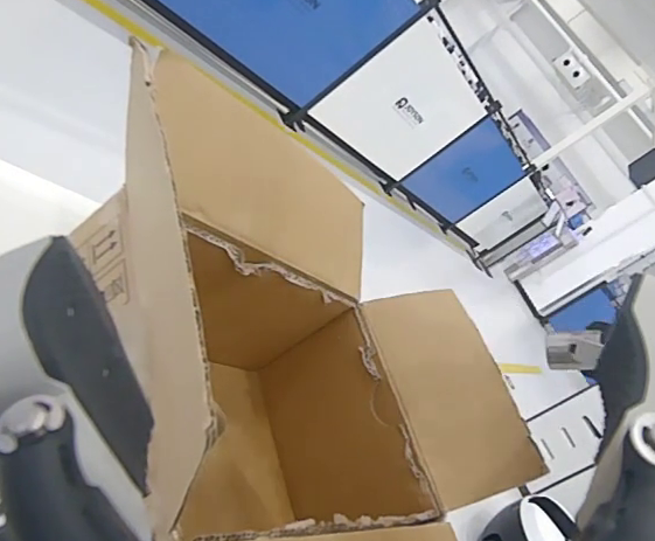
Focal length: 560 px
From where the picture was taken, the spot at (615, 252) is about 527.0 cm away.
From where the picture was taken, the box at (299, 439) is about 59.9 cm away.
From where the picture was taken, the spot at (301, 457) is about 59.2 cm away.
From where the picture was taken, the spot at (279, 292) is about 54.2 cm away.
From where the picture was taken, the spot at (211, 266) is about 48.2 cm away.
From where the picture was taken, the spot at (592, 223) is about 544.9 cm away.
